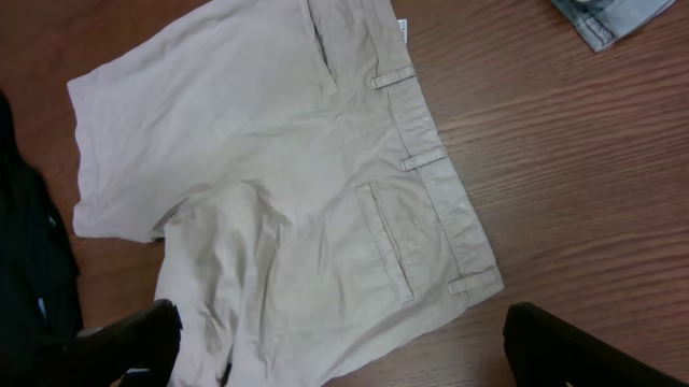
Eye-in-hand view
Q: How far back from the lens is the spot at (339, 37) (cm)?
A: 44.8
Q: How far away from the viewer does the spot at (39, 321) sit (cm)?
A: 53.7
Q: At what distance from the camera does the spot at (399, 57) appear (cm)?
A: 42.2
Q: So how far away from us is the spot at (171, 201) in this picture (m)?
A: 0.502
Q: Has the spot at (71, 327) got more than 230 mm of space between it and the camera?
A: yep
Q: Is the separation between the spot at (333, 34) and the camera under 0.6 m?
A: yep
